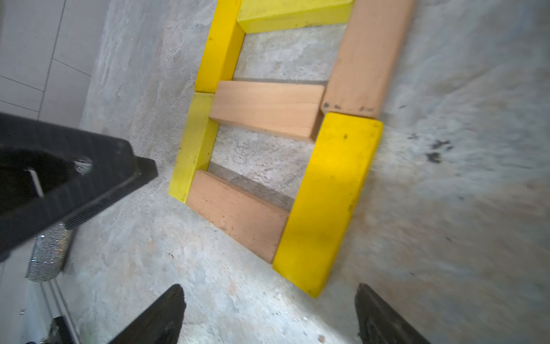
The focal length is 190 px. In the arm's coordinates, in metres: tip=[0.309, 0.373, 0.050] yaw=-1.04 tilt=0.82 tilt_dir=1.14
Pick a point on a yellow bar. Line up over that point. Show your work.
Yellow bar: pixel (226, 35)
Where the gripper would land: (286, 281)
Error right in the image ≈ -0.047 m
Error up in the image ≈ 0.173 m
Image right, in the arm's axes = (cos(yaw), sin(yaw)) = (cos(-1.04), sin(-1.04)) = (0.506, -0.862)
Image up, in the arm's axes = (-sin(yaw), cos(yaw)) = (0.862, 0.506)
Move = error right × image right + error up × image up = -0.047 × (0.506, -0.862) + 0.173 × (0.862, 0.506) = (0.125, 0.128) m
New position = tip + move = (0.309, 0.373) + (0.125, 0.128) = (0.434, 0.501) m
Distance to move = √(0.125² + 0.128²) = 0.179 m
Lined up already (within 0.02 m)? 0.179 ≥ 0.02, so no
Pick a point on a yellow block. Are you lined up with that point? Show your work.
Yellow block: pixel (348, 138)
Where the gripper would land: (286, 281)
Error right in the image ≈ 0.039 m
Error up in the image ≈ 0.073 m
Image right, in the arm's axes = (cos(yaw), sin(yaw)) = (cos(-1.04), sin(-1.04)) = (0.506, -0.862)
Image up, in the arm's axes = (-sin(yaw), cos(yaw)) = (0.862, 0.506)
Move = error right × image right + error up × image up = 0.039 × (0.506, -0.862) + 0.073 × (0.862, 0.506) = (0.083, 0.003) m
New position = tip + move = (0.309, 0.373) + (0.083, 0.003) = (0.392, 0.376) m
Distance to move = √(0.083² + 0.003²) = 0.083 m
Lined up (within 0.02 m)? 0.083 ≥ 0.02, so no
